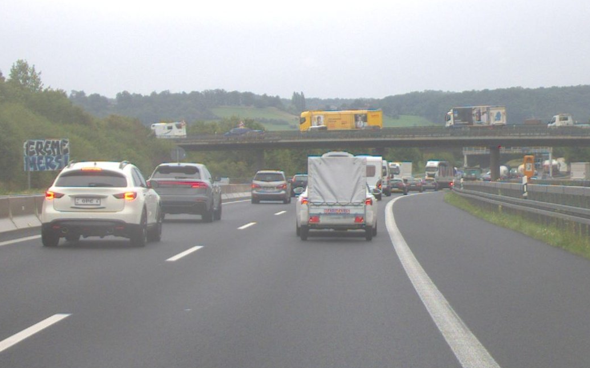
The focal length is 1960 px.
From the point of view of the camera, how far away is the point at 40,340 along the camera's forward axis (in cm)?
1743

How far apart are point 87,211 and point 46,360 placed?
21058 millimetres

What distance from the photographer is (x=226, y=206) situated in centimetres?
5539

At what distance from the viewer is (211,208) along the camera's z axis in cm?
5528

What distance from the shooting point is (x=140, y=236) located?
123ft

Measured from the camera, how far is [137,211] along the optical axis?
3640cm

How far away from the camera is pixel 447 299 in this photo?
75.3ft

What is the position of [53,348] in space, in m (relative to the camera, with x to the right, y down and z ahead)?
(-2.04, 1.39, 16.60)

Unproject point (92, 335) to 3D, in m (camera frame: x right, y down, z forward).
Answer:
(-1.85, 1.39, 17.97)

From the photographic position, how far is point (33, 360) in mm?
15551

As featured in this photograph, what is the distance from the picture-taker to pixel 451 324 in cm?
1918

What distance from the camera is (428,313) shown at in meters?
20.7

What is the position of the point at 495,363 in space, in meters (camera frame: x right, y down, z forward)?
(1.57, 1.40, 15.31)
